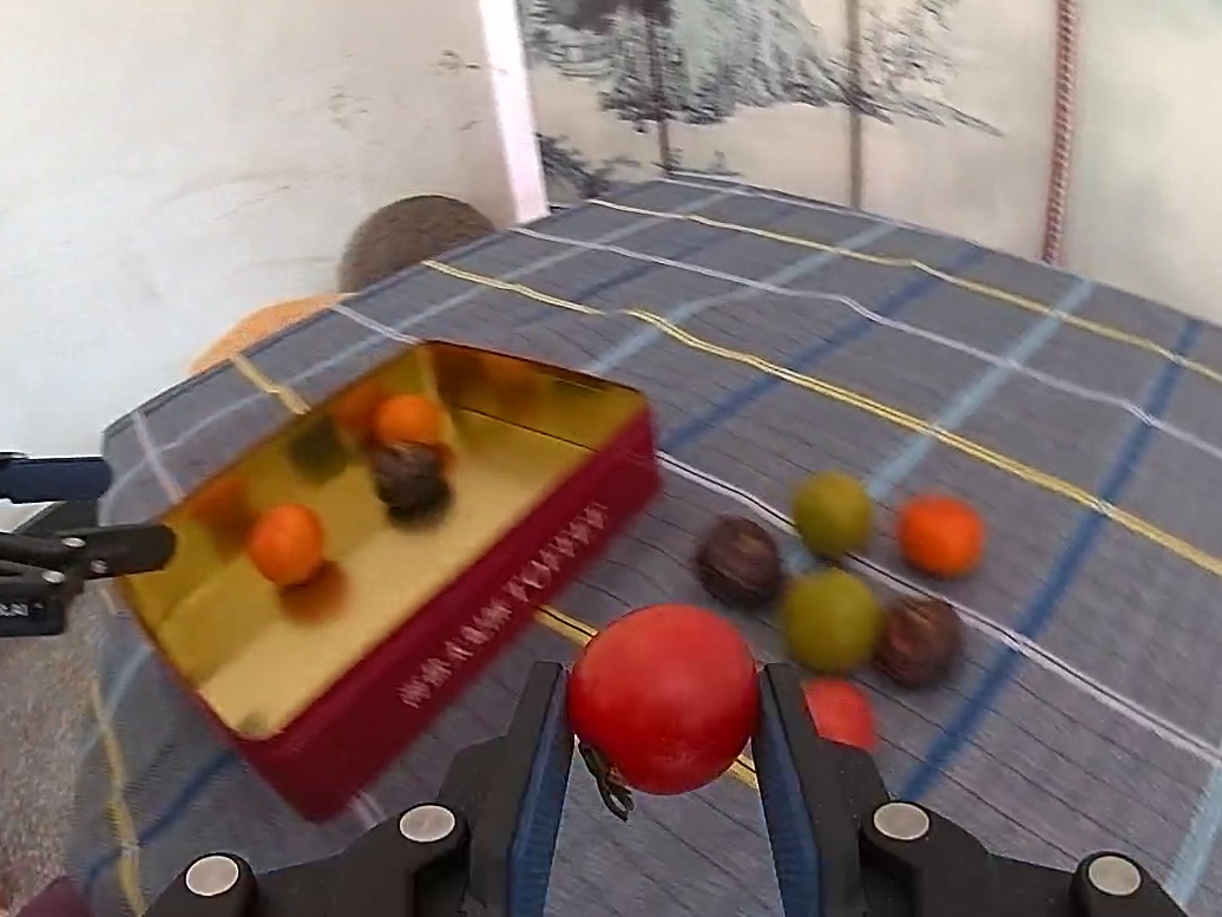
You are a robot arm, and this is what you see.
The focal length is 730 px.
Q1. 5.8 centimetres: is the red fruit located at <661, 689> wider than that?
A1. no

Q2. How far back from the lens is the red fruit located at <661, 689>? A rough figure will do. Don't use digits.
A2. ten centimetres

